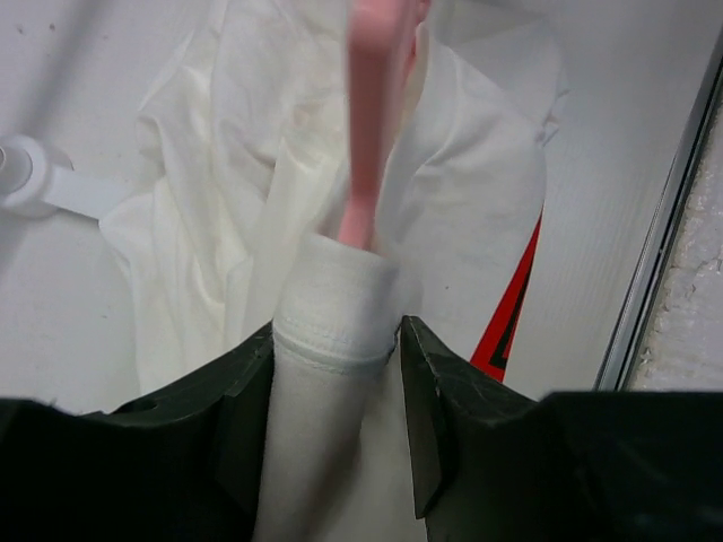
Euclidean the surface at (482,117)–the surface at (18,246): 0.35 metres.
the surface at (638,84) distance from viewpoint: 0.31 metres.
nearer to lens (the surface at (480,453) / the surface at (521,375)): The surface at (480,453).
the surface at (638,151) camera range: 0.31 metres.
lens-to-surface at (482,117) distance: 0.22 metres.
